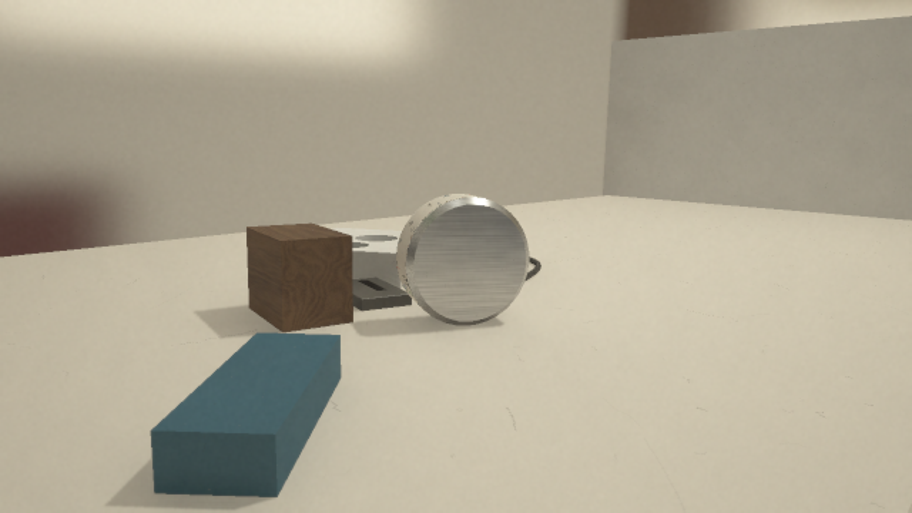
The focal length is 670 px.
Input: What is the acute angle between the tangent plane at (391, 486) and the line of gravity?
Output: 90 deg
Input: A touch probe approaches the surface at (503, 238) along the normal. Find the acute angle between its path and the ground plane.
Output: 0 deg
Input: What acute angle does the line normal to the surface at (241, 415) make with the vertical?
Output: 0 deg
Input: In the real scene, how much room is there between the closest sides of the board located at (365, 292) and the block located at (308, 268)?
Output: 1.8 cm
